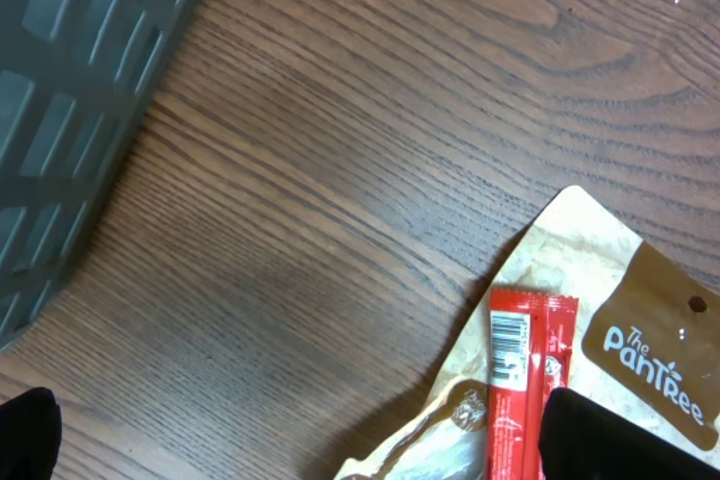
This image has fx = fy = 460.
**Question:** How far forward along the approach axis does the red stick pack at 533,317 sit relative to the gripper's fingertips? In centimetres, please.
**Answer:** It's 9.1 centimetres.

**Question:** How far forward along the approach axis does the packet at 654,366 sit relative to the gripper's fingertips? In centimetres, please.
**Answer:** It's 8.4 centimetres.

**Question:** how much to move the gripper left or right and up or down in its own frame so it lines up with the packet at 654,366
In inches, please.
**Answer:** The in-plane displacement from the gripper axis to the packet at 654,366 amounts to 6.2 inches to the right and 2.3 inches down.

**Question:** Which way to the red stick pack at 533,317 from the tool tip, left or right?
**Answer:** From what I can see, right.

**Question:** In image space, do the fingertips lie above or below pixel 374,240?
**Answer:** The fingertips appear below pixel 374,240 in the picture.

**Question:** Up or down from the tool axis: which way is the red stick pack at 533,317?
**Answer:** In the gripper's own frame, the vertical direction toward the red stick pack at 533,317 is down.

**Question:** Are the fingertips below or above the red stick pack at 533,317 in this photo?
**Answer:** In the photo, the fingertips are below the red stick pack at 533,317.

